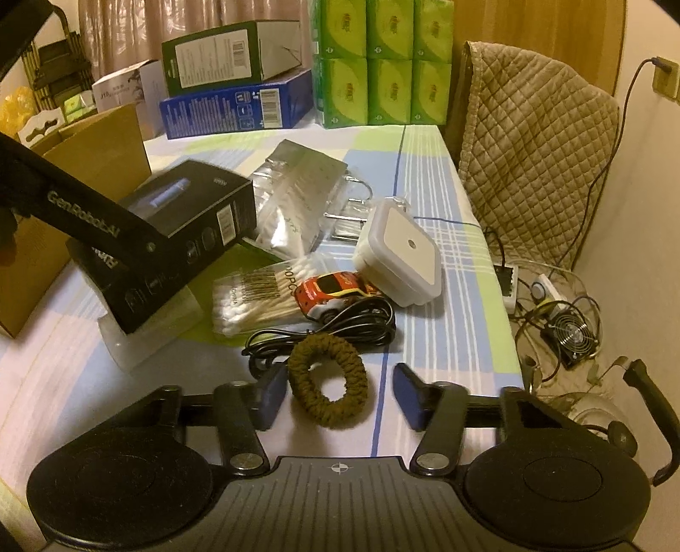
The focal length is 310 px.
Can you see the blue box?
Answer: Yes.
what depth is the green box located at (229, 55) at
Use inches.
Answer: 16.4 inches.
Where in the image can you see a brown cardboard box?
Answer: (85, 169)
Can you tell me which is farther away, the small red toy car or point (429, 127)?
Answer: Point (429, 127).
